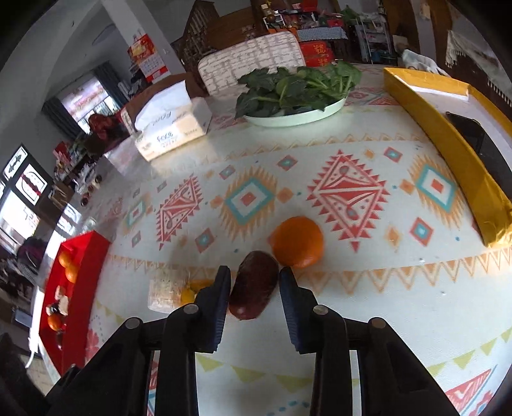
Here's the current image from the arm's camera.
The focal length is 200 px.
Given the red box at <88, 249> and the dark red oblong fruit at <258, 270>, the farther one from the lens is the red box.
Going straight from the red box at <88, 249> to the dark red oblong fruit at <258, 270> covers 254 millimetres.
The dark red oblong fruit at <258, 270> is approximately 23 millimetres in width.
